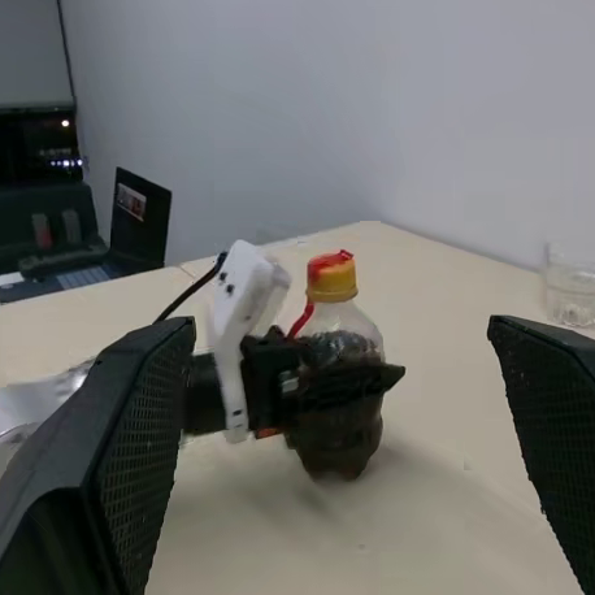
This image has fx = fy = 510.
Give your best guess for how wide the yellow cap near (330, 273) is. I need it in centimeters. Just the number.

3.1

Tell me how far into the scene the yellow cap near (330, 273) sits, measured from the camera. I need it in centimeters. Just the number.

32.7

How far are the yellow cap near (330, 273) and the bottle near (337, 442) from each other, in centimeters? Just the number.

10.8

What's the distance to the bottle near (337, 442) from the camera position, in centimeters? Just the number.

32.6

